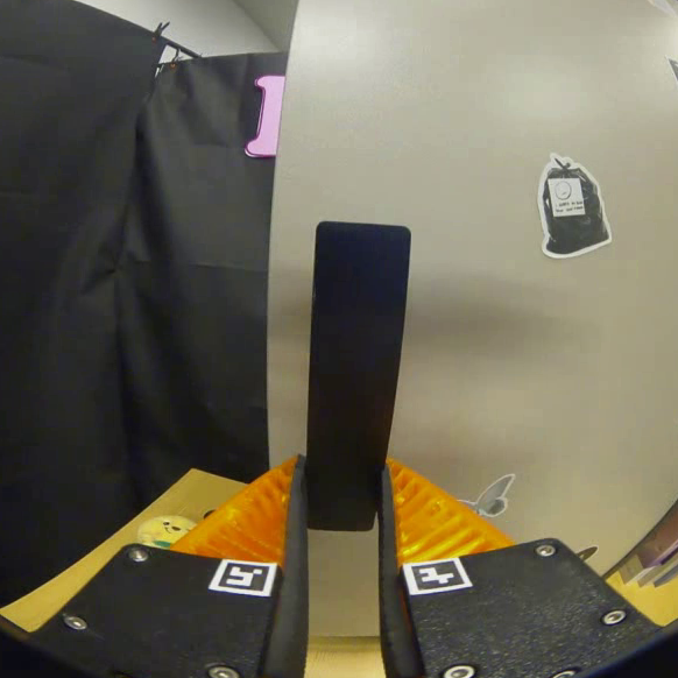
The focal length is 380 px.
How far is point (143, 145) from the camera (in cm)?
92.8
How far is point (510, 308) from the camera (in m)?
0.167
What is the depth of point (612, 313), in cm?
16.6
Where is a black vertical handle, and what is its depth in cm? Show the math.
Location: (358, 358)
Endpoints: (310, 375), (397, 380)
Size in the image = √((397 − 310)² + (380 − 375)²) = 87 px
Real size ≈ 2.9 cm
Depth = focal length × real size / size in the image = 380 × 2.9 / 87 = 12.7 cm
